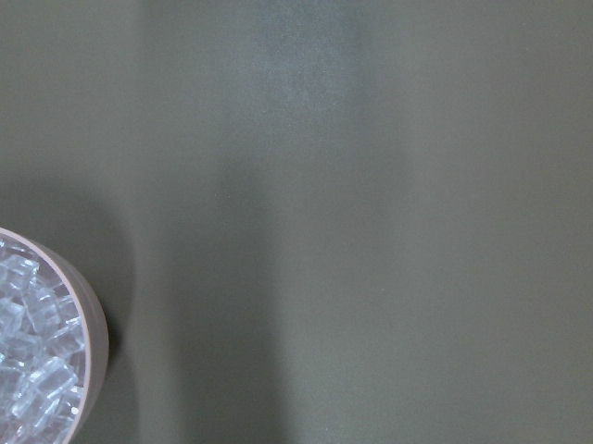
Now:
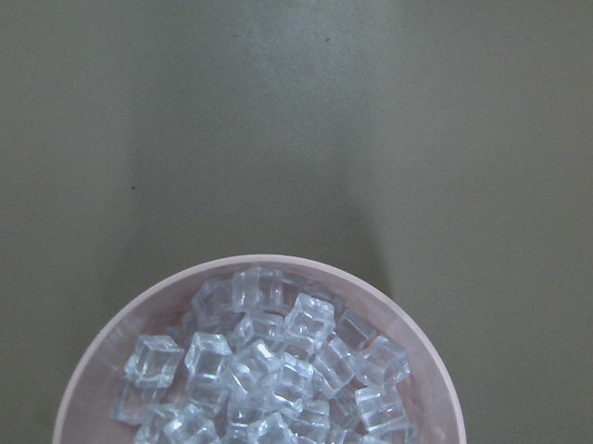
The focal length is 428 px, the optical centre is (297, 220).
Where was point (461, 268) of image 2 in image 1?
[187, 242]
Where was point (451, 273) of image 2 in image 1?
[179, 246]
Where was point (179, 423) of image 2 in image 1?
out of view
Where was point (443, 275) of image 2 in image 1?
[173, 247]
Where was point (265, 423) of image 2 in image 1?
out of view
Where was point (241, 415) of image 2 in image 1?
out of view
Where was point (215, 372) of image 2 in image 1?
out of view
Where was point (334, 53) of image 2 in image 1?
[90, 83]
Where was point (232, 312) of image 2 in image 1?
out of view
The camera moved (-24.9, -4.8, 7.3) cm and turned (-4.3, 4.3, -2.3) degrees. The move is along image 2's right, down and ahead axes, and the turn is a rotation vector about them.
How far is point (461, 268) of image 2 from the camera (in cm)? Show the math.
Same point in image 1: (187, 242)
Lens distortion: small
With the camera's turn undone = (187, 242) rotated by (4.3, -4.3, 2.3) degrees = (152, 205)
Parallax in x = 152 − 461 = -309 px
Pixels from centre = 152 − 297 = -145 px
Depth = (focal length × move right − pixels from centre × move ahead) / parallax = (428 × (-24.9) − (-145) × 7.3) / (-309) = (-10657.2 − (-1058.5)) / (-309) = -9598.7 / (-309) = 31.1 cm
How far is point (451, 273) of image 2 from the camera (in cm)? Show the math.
Same point in image 1: (179, 246)
Lens distortion: small
With the camera's turn undone = (179, 246) rotated by (4.3, -4.3, 2.3) degrees = (143, 209)
Parallax in x = 143 − 451 = -308 px
Pixels from centre = 143 − 297 = -154 px
Depth = (focal length × move right − pixels from centre × move ahead) / parallax = (428 × (-24.9) − (-154) × 7.3) / (-308) = (-10657.2 − (-1124.2)) / (-308) = -9533 / (-308) = 31.0 cm
